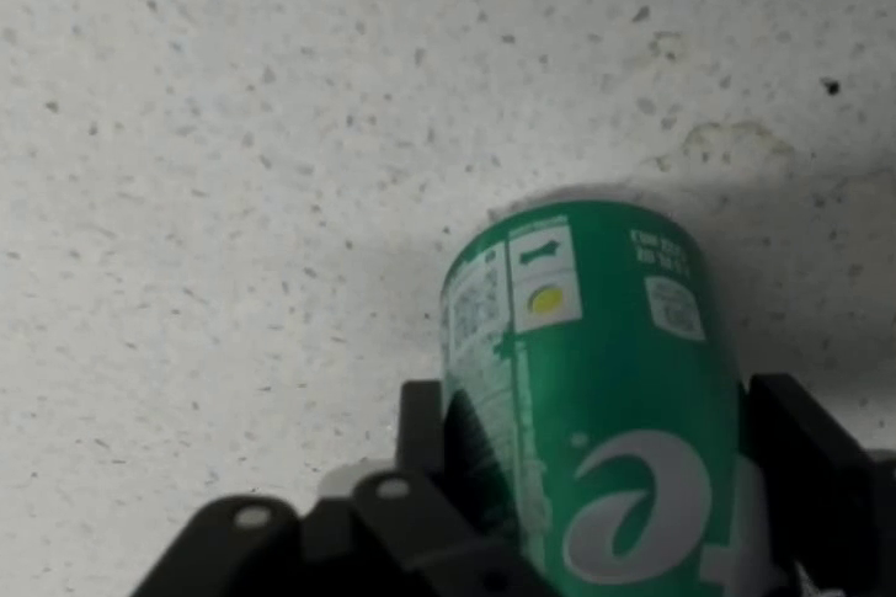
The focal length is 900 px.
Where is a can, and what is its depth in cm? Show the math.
Position in the image: (622, 352)
Edge pixels: (479, 435), (738, 399)
Apparent span = sqrt((738 - 479)**2 + (435 - 399)**2) = 261 px
Physical span ~ 4.4 cm
Depth = focal length * physical span / apparent span = 900 * 4.4 / 261 = 15.2 cm
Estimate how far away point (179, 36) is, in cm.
16.2
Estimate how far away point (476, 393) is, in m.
0.155
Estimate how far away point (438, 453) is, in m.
0.143
